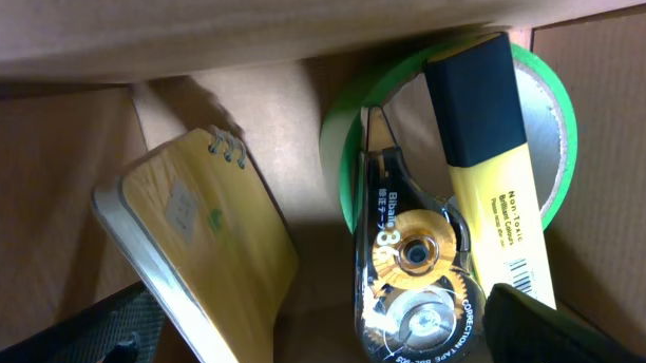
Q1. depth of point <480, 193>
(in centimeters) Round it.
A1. 11

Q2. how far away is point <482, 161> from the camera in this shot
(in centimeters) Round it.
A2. 10

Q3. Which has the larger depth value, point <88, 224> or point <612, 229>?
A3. point <612, 229>

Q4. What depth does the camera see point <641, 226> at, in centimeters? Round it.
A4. 12

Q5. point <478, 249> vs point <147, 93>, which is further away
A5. point <147, 93>

